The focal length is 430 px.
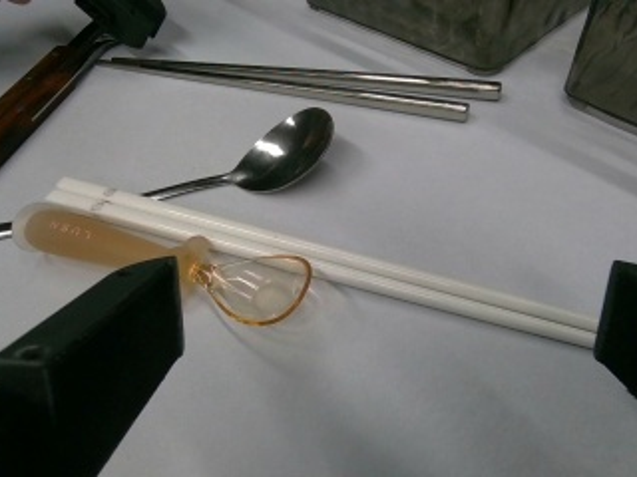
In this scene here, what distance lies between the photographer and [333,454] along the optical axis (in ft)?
0.393

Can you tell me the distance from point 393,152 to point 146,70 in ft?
0.570

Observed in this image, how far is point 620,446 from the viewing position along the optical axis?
0.350 feet

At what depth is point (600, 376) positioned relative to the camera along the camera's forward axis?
11.8cm

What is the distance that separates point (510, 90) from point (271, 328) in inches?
6.18

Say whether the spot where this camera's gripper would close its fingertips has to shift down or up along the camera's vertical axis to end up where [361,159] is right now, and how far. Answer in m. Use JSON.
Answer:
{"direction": "up", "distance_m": 0.041}

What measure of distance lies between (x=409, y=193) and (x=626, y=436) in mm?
105

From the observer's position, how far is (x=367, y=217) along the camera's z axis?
0.555ft

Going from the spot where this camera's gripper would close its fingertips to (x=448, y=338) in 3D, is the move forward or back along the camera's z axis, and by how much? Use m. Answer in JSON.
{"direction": "forward", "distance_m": 0.022}

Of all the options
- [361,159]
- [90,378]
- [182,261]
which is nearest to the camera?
[90,378]

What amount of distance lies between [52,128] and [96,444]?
236 millimetres

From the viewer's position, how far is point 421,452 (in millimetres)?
115

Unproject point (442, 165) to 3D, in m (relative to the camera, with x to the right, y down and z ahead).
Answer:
(0.052, -0.031, 0.179)

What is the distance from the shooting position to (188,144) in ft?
0.719

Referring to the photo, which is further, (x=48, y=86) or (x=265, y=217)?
(x=48, y=86)

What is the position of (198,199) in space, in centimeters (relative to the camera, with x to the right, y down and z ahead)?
(-5.2, -1.7, 19.2)

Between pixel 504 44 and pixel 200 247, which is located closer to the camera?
pixel 200 247

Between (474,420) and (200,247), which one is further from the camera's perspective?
(200,247)

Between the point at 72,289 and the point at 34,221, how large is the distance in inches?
1.20

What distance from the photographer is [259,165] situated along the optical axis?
184mm

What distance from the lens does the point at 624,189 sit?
0.155m

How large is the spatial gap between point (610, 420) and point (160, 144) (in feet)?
0.710

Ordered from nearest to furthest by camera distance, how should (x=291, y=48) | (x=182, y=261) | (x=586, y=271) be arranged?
(x=586, y=271)
(x=182, y=261)
(x=291, y=48)

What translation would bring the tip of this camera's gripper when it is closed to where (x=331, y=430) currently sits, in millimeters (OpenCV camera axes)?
(-12, 49, 12)

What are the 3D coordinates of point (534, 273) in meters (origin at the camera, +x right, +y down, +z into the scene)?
(0.073, 0.012, 0.141)

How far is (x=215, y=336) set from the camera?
0.150 metres

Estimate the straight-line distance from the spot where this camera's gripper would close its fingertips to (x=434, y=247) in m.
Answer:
0.051
